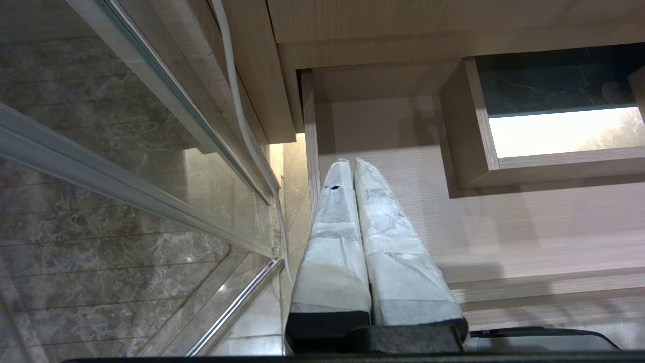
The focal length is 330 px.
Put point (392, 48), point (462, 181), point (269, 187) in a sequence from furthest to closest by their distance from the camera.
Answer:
point (269, 187)
point (462, 181)
point (392, 48)

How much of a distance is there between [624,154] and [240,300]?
2.606 ft

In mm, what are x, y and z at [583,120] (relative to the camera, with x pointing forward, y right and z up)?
(683, 553, 143)

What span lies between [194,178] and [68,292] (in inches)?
29.33

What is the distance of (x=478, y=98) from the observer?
52.5cm

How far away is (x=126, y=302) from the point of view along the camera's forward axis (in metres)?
0.810

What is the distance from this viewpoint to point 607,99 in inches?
27.37

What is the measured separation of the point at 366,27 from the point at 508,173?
328 mm

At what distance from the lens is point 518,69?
725 mm

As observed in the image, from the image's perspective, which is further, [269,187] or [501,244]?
[269,187]

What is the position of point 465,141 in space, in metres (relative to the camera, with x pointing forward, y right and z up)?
(0.562, 0.248, 0.080)

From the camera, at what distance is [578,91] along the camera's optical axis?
0.705m

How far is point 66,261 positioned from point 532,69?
1233 millimetres

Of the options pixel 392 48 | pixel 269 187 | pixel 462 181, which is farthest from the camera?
pixel 269 187

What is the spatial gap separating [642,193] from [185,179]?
0.793 metres

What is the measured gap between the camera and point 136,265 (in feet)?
2.735

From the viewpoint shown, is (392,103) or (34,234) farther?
(34,234)

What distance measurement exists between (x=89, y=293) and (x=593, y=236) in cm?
112.5

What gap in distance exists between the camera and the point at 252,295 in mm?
817

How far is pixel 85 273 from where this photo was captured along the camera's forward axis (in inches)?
32.85

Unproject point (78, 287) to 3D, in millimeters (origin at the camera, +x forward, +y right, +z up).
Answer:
(826, -623, -253)

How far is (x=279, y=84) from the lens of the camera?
1.594 feet
